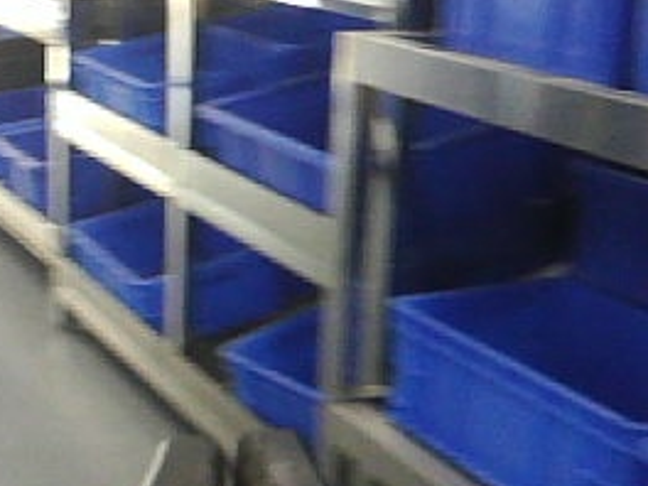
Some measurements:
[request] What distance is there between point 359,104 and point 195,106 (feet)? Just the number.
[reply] 2.3
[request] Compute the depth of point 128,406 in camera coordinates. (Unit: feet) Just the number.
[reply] 8.2
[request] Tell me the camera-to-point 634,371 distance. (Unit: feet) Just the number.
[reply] 5.5
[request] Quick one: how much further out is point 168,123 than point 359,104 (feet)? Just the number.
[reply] 2.5
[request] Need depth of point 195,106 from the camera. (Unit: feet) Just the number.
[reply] 7.2
